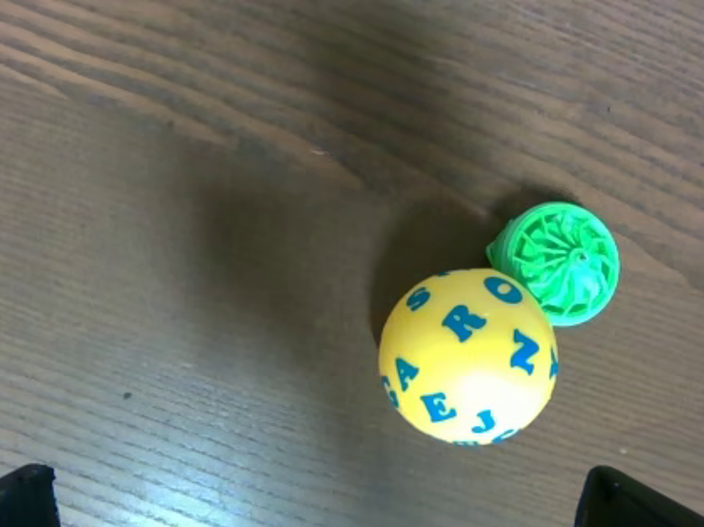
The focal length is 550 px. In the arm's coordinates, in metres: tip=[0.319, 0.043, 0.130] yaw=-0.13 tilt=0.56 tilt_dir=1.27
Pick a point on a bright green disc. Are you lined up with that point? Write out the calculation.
Bright green disc: pixel (553, 249)
Spot straight below the gripper: (273, 412)
Gap right in the picture ~ 0.110 m
Gap up in the picture ~ 0.069 m
Picture right, in the arm's axes = (cos(yaw), sin(yaw)) = (cos(-0.13), sin(-0.13)) = (0.992, -0.130)
Picture up, in the arm's axes = (-sin(yaw), cos(yaw)) = (0.130, 0.992)
Move = gap right * picture right + gap up * picture up = 0.110 * (0.992, -0.130) + 0.069 * (0.130, 0.992) = (0.118, 0.054) m
Goal = tip + move = (0.319, 0.043) + (0.118, 0.054) = (0.437, 0.097) m
Length of the move = sqrt(0.118**2 + 0.054**2) = 0.130 m
Lined up (within 0.02 m)? 0.130 >= 0.02, so no
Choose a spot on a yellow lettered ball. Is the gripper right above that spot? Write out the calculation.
Yellow lettered ball: pixel (467, 338)
Spot straight below the gripper: (273, 412)
Gap right in the picture ~ 0.061 m
Gap up in the picture ~ 0.031 m
Picture right, in the arm's axes = (cos(yaw), sin(yaw)) = (cos(-0.13), sin(-0.13)) = (0.992, -0.130)
Picture up, in the arm's axes = (-sin(yaw), cos(yaw)) = (0.130, 0.992)
Move = gap right * picture right + gap up * picture up = 0.061 * (0.992, -0.130) + 0.031 * (0.130, 0.992) = (0.065, 0.023) m
Goal = tip + move = (0.319, 0.043) + (0.065, 0.023) = (0.384, 0.066) m
Length of the move = sqrt(0.065**2 + 0.023**2) = 0.069 m
Lined up (within 0.02 m)? 0.069 >= 0.02, so no
